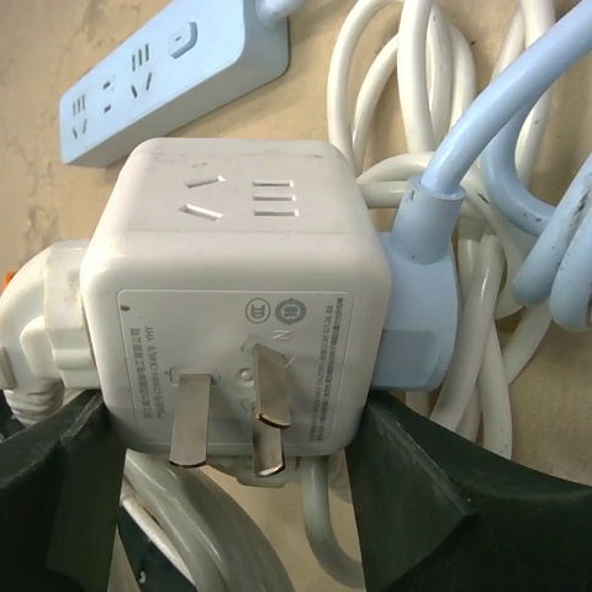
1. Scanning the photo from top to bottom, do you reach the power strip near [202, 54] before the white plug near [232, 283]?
Yes
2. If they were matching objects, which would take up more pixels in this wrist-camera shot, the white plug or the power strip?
The white plug
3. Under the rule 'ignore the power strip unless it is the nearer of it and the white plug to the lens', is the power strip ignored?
Yes
